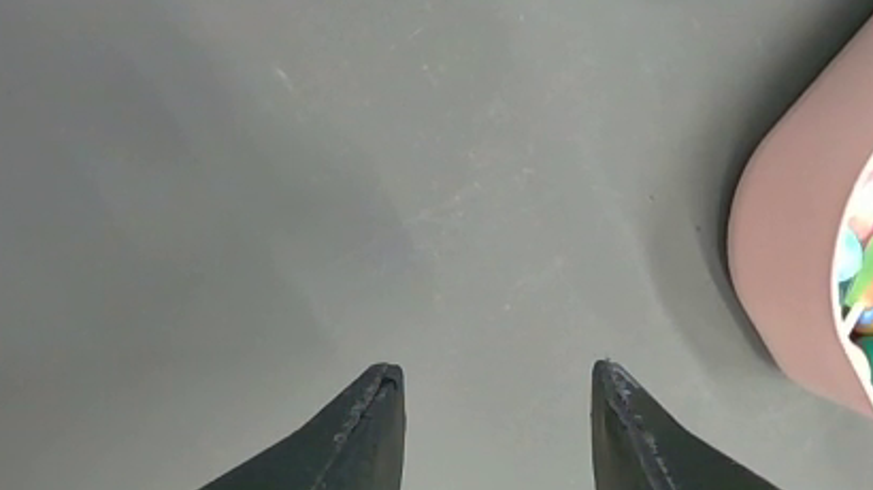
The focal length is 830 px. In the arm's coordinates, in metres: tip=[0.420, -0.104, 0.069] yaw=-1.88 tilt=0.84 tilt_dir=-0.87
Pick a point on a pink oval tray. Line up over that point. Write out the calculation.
Pink oval tray: pixel (786, 246)
Going straight down, the gripper lands at: (386, 325)
Gap right in the picture ≈ 0.102 m
Gap up in the picture ≈ 0.013 m
Picture right, in the arm's axes = (cos(yaw), sin(yaw)) = (cos(-1.88), sin(-1.88)) = (-0.304, -0.953)
Picture up, in the arm's axes = (-sin(yaw), cos(yaw)) = (0.953, -0.304)
Move = gap right · picture right + gap up · picture up = 0.102 · (-0.304, -0.953) + 0.013 · (0.953, -0.304) = (-0.019, -0.101) m
Target = tip + move = (0.420, -0.104) + (-0.019, -0.101) = (0.401, -0.205) m
Distance to move = √((-0.019)² + (-0.101)²) = 0.103 m
Lined up to begin with (within 0.02 m)? 0.103 ≥ 0.02, so no
